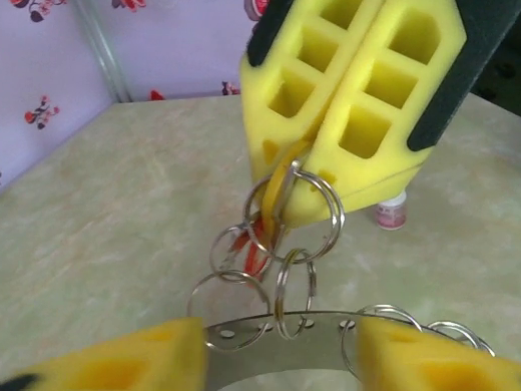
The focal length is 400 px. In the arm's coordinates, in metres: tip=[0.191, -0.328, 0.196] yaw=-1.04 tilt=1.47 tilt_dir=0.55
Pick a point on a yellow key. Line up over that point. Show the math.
Yellow key: at (277, 193)
Going straight down, the gripper lands: below the image
Offset right in the image ≈ 0.004 m
Offset up in the image ≈ 0.016 m
Image right, in the arm's axes = (cos(yaw), sin(yaw)) = (cos(-1.04), sin(-1.04)) = (0.506, -0.862)
Image up, in the arm's axes = (-sin(yaw), cos(yaw)) = (0.862, 0.506)
Move = offset right × image right + offset up × image up = 0.004 × (0.506, -0.862) + 0.016 × (0.862, 0.506) = (0.016, 0.005) m
Target = tip + move = (0.191, -0.328) + (0.016, 0.005) = (0.207, -0.323) m
Distance to move = √(0.016² + 0.005²) = 0.017 m
Lined up before the move (within 0.02 m)? 0.017 < 0.02, so yes
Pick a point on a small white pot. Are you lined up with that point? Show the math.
Small white pot: at (392, 212)
Going straight down, the gripper lands: below the image
Offset right in the image ≈ 0.068 m
Offset up in the image ≈ 0.217 m
Image right, in the arm's axes = (cos(yaw), sin(yaw)) = (cos(-1.04), sin(-1.04)) = (0.506, -0.862)
Image up, in the arm's axes = (-sin(yaw), cos(yaw)) = (0.862, 0.506)
Move = offset right × image right + offset up × image up = 0.068 × (0.506, -0.862) + 0.217 × (0.862, 0.506) = (0.221, 0.051) m
Target = tip + move = (0.191, -0.328) + (0.221, 0.051) = (0.412, -0.277) m
Distance to move = √(0.221² + 0.051²) = 0.227 m
Lined up (within 0.02 m)? 0.227 ≥ 0.02, so no
